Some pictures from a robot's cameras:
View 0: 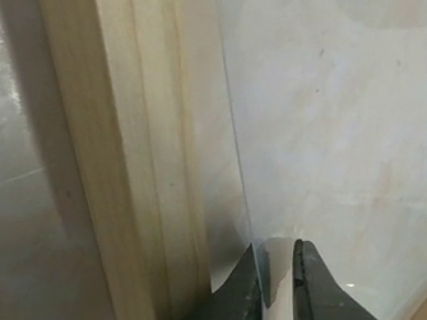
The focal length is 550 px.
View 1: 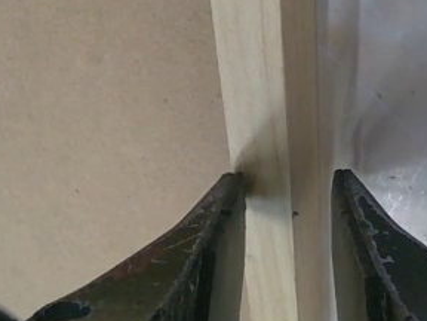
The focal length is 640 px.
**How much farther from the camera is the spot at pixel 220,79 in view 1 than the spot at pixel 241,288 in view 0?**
1.8 inches

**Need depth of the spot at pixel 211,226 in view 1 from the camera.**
4.3 inches

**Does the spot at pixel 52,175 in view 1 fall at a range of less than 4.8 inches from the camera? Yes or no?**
no

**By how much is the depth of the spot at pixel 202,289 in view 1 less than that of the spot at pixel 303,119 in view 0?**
2.3 inches

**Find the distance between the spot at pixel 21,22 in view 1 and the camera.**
7.0 inches

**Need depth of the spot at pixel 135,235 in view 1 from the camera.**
8.5 inches

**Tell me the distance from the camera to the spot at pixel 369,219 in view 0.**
8.0 inches

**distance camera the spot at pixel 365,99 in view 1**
5.3 inches

